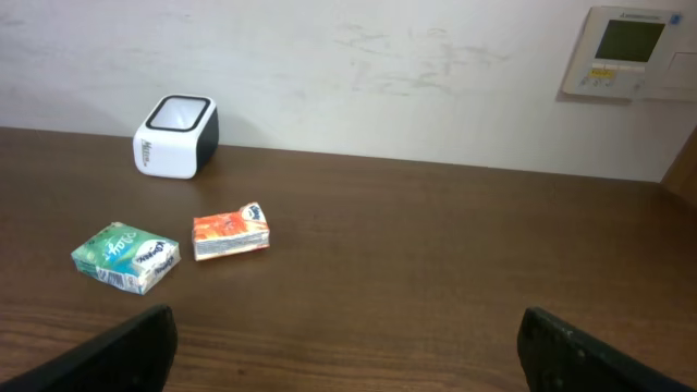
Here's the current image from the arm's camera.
approx. length of the orange-red snack packet seen at [231, 233] = 73 mm
viewer distance to the orange-red snack packet seen at [231, 233] = 356 mm
